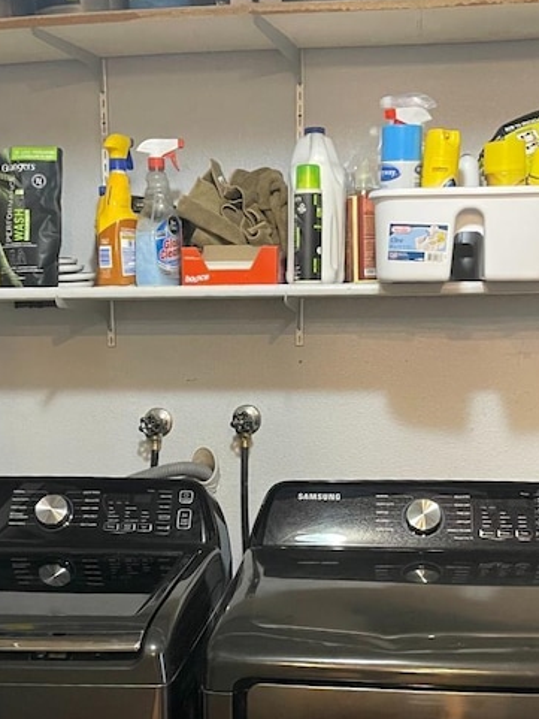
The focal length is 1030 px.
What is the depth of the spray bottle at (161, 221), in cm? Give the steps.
Endpoints: (158, 138), (158, 287)
True size ≈ 27.8 cm
Size in pixels = 287 - 138 = 149 px
Distance = focal length × true size / size in pixels = 1030 × 27.8 / 149 = 192.2 cm
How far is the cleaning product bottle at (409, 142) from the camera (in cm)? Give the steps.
Endpoints: (408, 94), (402, 189)
True size ≈ 16.3 cm
Size in pixels = √((408 - 402)² + (189 - 94)²) = 95 px
Distance = focal length × true size / size in pixels = 1030 × 16.3 / 95 = 176.7 cm
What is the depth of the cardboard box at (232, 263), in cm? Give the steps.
Endpoints: (181, 267), (282, 266)
True size ≈ 18.8 cm
Size in pixels = √((282 - 181)² + (267 - 266)²) = 101 px
Distance = focal length × true size / size in pixels = 1030 × 18.8 / 101 = 191.7 cm
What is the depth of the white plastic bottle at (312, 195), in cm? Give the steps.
Endpoints: (319, 126), (315, 281)
True size ≈ 27.8 cm
Size in pixels = √((319 - 315)² + (281 - 126)²) = 155 px
Distance = focal length × true size / size in pixels = 1030 × 27.8 / 155 = 184.7 cm
